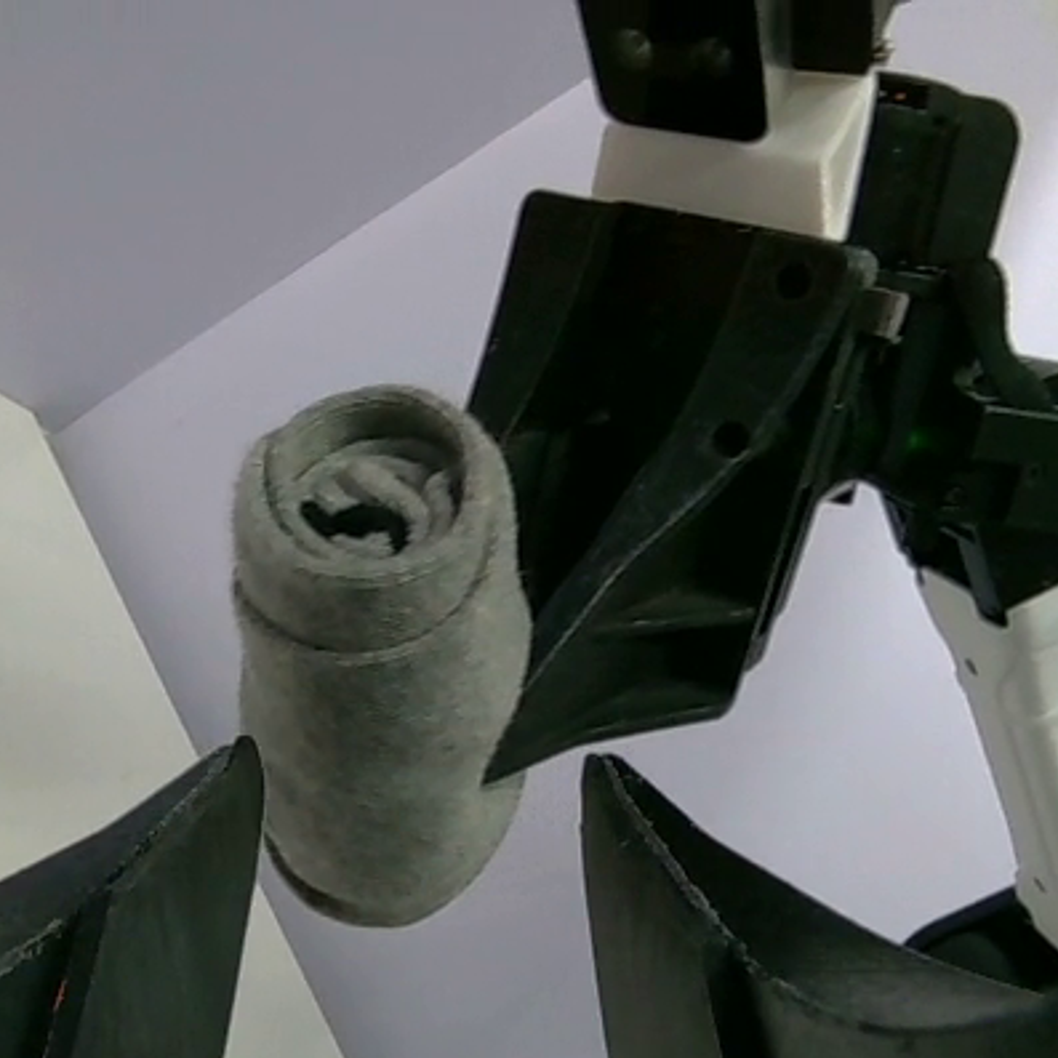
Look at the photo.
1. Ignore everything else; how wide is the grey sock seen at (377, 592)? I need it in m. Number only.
0.044
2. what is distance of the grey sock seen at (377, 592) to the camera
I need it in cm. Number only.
13.6
